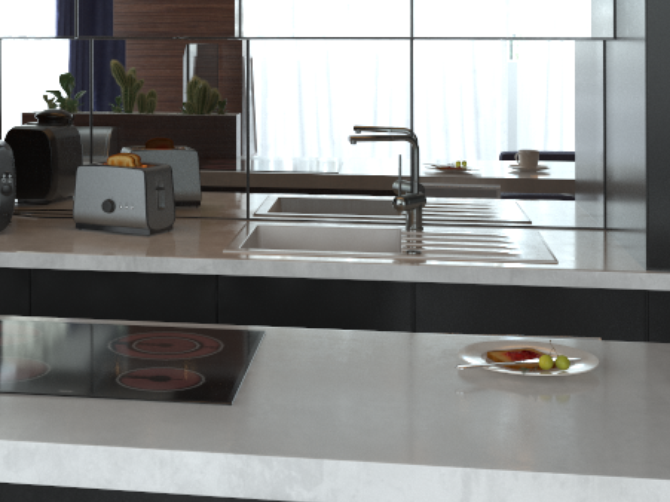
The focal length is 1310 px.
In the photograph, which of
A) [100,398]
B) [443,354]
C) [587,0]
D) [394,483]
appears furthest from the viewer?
[587,0]

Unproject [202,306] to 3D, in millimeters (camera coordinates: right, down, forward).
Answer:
(-342, 143, 3453)

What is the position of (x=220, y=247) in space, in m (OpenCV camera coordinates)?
(-0.31, -0.01, 3.58)

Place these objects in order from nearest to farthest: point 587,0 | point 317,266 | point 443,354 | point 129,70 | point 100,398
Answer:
point 100,398 → point 443,354 → point 317,266 → point 587,0 → point 129,70

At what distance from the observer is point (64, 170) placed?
4097mm

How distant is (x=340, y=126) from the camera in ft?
13.2

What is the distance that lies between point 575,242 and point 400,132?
2.00ft

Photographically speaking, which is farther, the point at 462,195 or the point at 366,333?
the point at 462,195

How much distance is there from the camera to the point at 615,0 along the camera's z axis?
3722 mm

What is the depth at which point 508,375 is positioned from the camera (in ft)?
7.73

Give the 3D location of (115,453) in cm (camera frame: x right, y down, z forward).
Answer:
(-31, 28, 190)

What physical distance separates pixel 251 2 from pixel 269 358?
1.65 metres

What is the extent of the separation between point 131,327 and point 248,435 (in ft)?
2.29

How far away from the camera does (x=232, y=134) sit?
13.3 feet

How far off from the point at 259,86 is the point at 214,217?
43cm

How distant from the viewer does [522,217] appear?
4.04 metres

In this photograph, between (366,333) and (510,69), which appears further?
(510,69)

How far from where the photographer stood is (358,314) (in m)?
3.43

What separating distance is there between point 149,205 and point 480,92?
1.06 m

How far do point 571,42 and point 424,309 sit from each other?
104cm

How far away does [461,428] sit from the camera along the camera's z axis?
2.04 m

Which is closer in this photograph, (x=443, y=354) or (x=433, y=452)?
(x=433, y=452)

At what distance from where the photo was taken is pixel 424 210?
406cm
